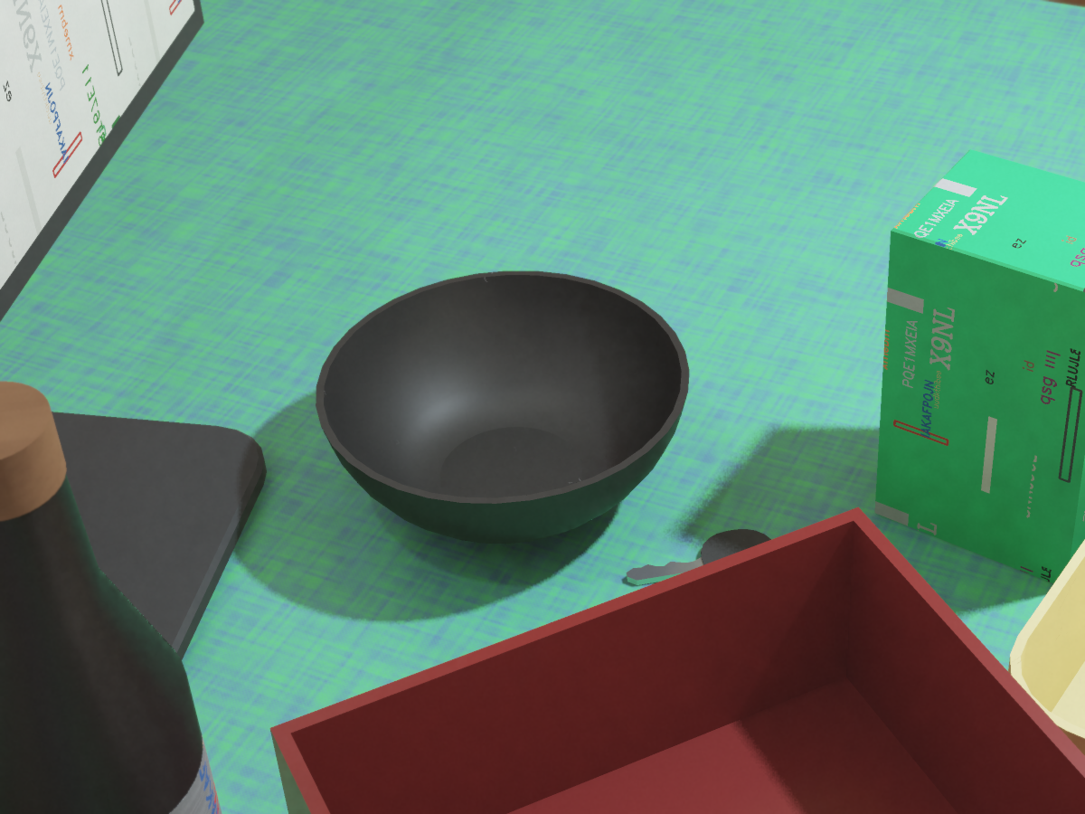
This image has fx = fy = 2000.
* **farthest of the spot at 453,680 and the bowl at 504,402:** bowl at 504,402
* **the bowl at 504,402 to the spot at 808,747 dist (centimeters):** 21
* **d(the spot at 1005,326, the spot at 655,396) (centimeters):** 15
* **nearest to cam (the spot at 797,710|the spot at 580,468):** spot at 797,710
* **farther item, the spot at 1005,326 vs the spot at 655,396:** spot at 655,396
